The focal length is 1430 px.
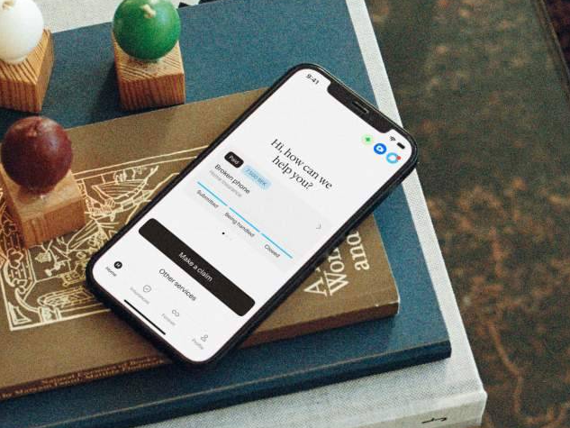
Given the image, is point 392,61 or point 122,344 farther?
point 392,61

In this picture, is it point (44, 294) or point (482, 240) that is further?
point (482, 240)

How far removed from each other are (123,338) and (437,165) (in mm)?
266

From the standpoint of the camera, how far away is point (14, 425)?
30.5 inches

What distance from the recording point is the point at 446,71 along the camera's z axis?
3.15ft

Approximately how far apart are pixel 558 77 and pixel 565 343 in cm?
18

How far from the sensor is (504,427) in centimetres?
88

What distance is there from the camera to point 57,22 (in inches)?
35.4

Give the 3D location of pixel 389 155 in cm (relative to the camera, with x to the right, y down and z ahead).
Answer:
(6, -3, 83)

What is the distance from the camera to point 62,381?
772 millimetres

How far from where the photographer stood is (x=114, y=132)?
83 centimetres

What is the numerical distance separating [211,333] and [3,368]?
0.37 ft

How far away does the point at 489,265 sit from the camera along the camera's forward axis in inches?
36.3

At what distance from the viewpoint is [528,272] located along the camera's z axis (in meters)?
0.92

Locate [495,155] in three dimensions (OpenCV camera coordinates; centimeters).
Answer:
(14, -4, 95)

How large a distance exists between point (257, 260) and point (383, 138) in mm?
107

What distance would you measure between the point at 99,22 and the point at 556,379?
362 millimetres

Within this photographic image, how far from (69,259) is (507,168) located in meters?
0.31

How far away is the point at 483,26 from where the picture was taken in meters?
0.99

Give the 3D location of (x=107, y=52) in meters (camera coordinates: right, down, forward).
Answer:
(-0.11, -0.10, 0.86)

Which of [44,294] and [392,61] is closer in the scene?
[44,294]
